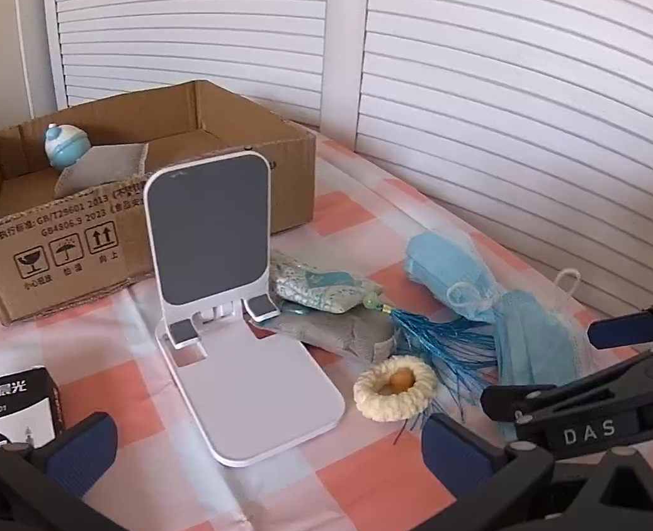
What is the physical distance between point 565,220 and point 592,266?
6.0 cm

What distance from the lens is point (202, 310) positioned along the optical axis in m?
0.26

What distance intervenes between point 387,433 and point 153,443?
0.389 ft

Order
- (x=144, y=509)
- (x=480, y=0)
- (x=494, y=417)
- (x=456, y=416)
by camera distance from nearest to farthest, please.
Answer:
(x=144, y=509) → (x=494, y=417) → (x=456, y=416) → (x=480, y=0)

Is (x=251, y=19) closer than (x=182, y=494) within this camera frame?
No

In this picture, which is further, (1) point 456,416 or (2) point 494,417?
(1) point 456,416

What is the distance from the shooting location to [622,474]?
0.07m

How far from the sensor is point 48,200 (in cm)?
37.8

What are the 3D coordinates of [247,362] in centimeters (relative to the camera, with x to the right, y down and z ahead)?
(-4.3, 5.3, 25.3)

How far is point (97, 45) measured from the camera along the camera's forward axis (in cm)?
76.7

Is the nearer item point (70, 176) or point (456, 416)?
point (456, 416)

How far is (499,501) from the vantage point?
71 mm

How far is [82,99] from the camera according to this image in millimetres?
874

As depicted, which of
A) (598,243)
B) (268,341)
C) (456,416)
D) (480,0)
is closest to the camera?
(456,416)

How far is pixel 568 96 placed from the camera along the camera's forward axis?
0.39 m

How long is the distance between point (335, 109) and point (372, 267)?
27.6 cm

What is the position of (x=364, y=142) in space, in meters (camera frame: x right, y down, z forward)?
(0.047, -0.148, 0.549)

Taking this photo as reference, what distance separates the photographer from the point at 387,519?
0.19 meters

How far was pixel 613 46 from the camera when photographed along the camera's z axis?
344 millimetres

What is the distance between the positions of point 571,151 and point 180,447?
1.426 ft

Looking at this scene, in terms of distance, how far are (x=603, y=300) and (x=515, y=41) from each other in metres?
0.29

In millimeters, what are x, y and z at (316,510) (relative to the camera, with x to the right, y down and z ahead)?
(-2, 109, 190)

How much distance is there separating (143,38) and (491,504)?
0.84 metres
